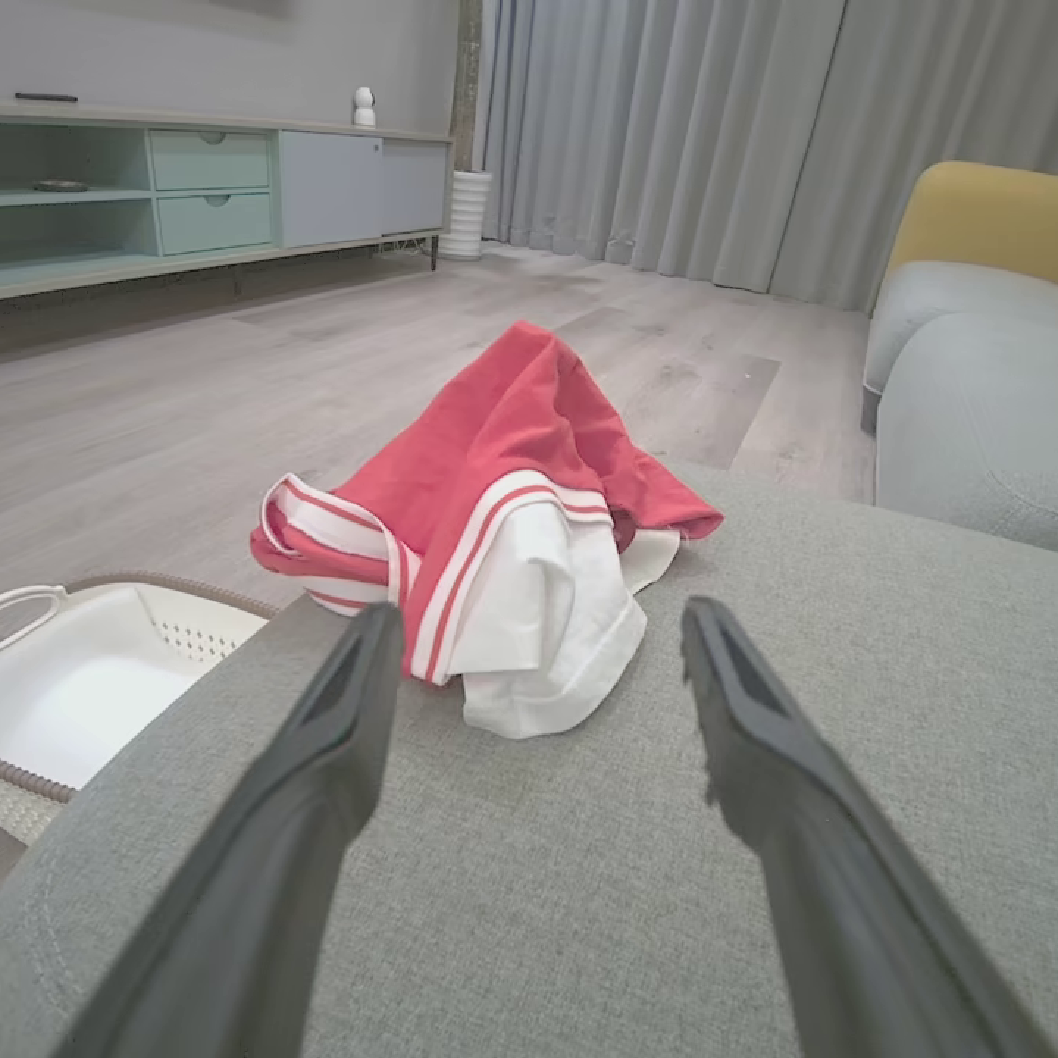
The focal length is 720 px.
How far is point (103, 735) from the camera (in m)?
0.614
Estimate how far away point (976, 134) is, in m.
3.057
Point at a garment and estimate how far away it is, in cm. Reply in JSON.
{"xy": [509, 519], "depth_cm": 26.5}
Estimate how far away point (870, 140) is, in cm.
320.7
